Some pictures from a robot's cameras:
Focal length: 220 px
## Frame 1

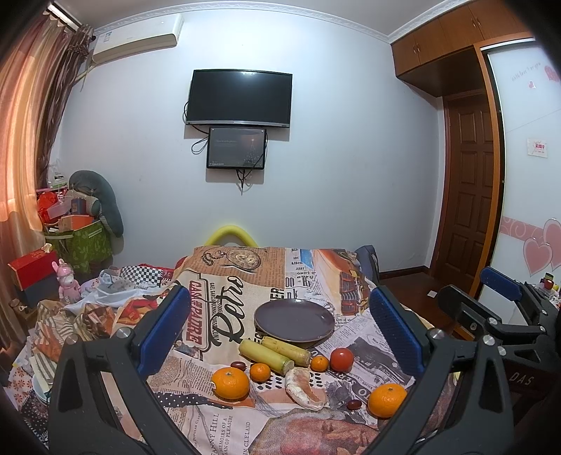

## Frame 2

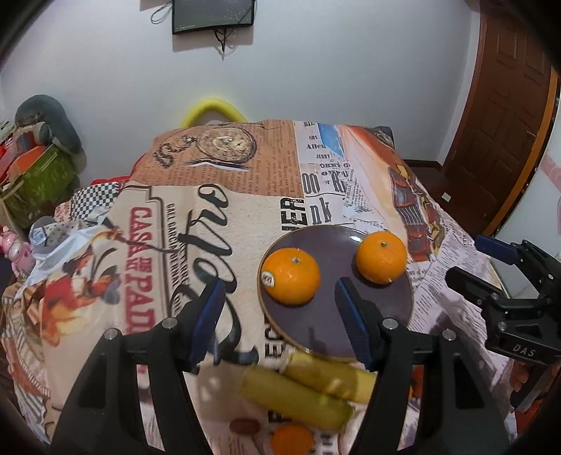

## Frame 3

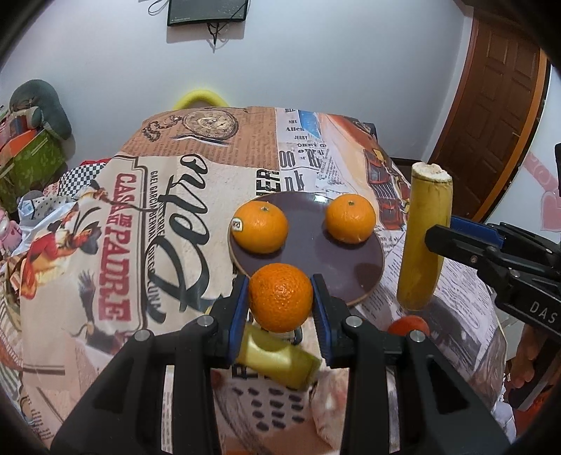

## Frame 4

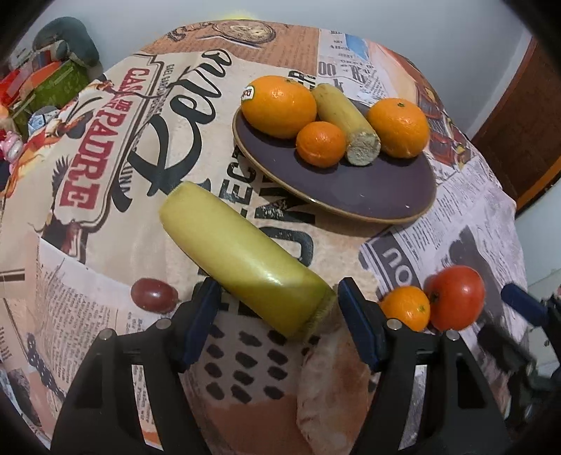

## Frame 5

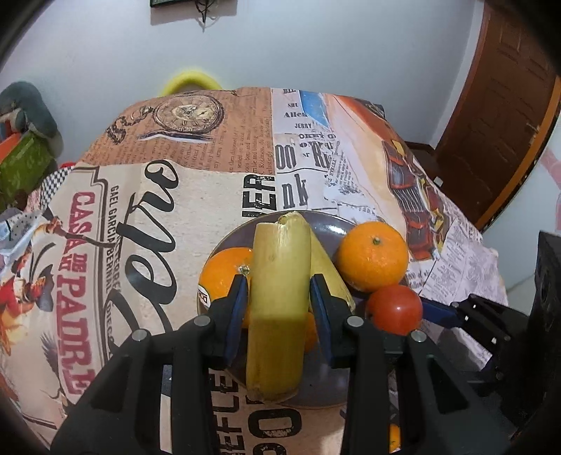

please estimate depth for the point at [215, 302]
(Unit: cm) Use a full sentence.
The point at [215, 302] appears at a camera distance of 9 cm.
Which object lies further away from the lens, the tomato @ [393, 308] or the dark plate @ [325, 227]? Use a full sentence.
Between the tomato @ [393, 308] and the dark plate @ [325, 227], the object deeper in the scene is the dark plate.
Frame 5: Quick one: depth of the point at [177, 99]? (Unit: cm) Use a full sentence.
The point at [177, 99] appears at a camera distance of 33 cm.
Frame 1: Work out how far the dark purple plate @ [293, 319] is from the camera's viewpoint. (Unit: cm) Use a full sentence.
The camera sees the dark purple plate @ [293, 319] at a depth of 50 cm.
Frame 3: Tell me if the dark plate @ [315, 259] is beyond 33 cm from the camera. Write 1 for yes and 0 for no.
0
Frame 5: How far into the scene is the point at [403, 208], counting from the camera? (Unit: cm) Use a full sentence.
The depth at the point at [403, 208] is 27 cm.
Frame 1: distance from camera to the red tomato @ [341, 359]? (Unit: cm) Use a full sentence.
The camera is separated from the red tomato @ [341, 359] by 33 cm.
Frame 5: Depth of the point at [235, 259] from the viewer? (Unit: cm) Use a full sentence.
The picture puts the point at [235, 259] at a depth of 14 cm.
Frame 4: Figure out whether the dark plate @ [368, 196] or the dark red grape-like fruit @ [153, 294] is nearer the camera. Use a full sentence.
The nearer to the camera, of the dark red grape-like fruit @ [153, 294] and the dark plate @ [368, 196], is the dark red grape-like fruit.
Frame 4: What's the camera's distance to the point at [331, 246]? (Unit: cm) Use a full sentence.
Looking through the camera, the point at [331, 246] is about 14 cm away.
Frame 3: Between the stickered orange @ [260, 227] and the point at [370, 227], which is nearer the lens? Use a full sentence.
Weighing the point at [370, 227] against the stickered orange @ [260, 227] for camera distance, the nearer is the stickered orange @ [260, 227].
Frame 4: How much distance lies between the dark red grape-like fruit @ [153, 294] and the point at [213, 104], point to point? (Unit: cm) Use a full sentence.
Measured in 3D, the distance from the dark red grape-like fruit @ [153, 294] to the point at [213, 104] is 19 cm.
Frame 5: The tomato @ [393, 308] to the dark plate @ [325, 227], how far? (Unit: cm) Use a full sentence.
The 3D distance between the tomato @ [393, 308] and the dark plate @ [325, 227] comes to 12 cm.
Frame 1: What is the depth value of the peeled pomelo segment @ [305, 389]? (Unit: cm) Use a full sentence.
The depth at the peeled pomelo segment @ [305, 389] is 28 cm.
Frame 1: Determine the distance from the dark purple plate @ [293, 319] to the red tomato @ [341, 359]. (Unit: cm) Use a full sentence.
From the dark purple plate @ [293, 319] to the red tomato @ [341, 359] it is 19 cm.
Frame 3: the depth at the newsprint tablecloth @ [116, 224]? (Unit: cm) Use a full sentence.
The distance between the lens and the newsprint tablecloth @ [116, 224] is 22 cm.
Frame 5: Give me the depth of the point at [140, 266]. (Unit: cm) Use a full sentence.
From where the picture was taken, the point at [140, 266] is about 17 cm away.
